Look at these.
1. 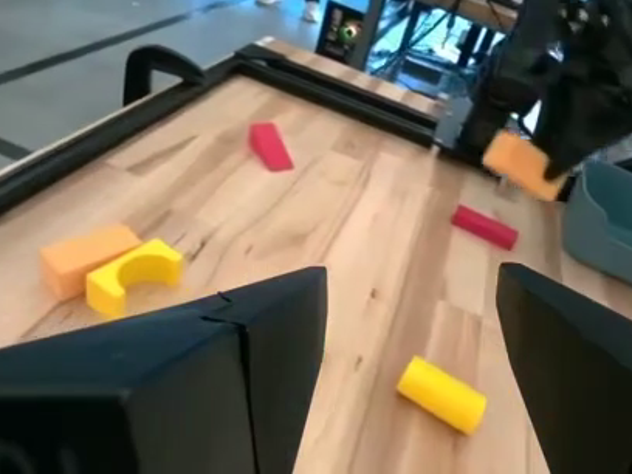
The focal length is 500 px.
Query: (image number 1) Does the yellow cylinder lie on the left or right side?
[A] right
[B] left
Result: A
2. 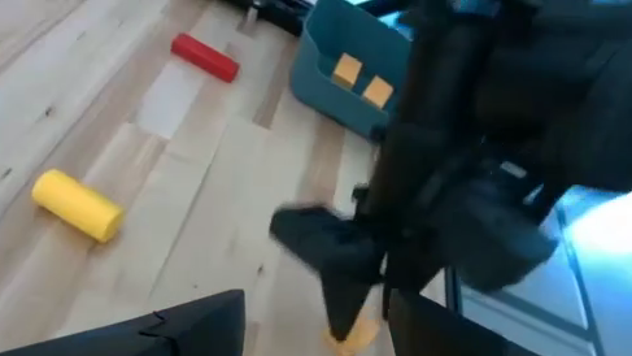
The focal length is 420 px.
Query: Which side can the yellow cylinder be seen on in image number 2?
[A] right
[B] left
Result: B
